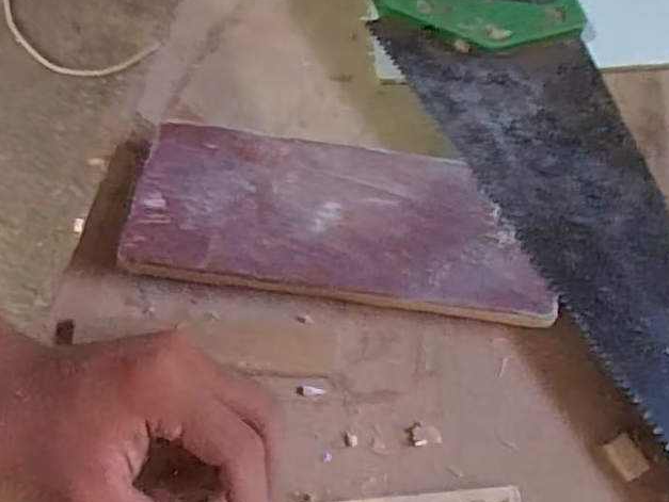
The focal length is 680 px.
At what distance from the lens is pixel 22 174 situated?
1246 mm

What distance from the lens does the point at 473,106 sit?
38.1 centimetres

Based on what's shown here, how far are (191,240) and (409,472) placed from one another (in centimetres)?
15.8

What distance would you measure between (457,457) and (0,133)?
3.966ft

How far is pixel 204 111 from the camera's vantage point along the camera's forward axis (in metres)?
0.412

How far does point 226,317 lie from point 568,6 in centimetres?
26.0

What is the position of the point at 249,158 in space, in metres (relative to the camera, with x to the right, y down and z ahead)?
(-0.046, -0.050, 0.369)

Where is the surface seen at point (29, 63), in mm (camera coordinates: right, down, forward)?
(-603, -371, 1341)

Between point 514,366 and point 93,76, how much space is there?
1171 millimetres

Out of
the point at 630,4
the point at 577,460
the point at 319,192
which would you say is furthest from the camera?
the point at 630,4

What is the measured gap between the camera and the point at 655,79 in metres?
0.398

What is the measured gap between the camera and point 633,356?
1.099 feet

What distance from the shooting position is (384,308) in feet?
1.162

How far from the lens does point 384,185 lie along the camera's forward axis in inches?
14.37

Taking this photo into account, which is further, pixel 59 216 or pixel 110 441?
pixel 59 216

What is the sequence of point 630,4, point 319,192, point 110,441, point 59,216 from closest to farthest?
1. point 110,441
2. point 319,192
3. point 630,4
4. point 59,216

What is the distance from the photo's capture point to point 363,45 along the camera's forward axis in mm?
409

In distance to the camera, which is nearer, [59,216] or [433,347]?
[433,347]

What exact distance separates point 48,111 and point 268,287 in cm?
110.4

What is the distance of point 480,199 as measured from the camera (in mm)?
361

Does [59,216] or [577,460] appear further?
[59,216]

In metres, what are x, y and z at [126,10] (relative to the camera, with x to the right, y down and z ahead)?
(-0.417, -0.483, 1.357)

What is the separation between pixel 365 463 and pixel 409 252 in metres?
0.106
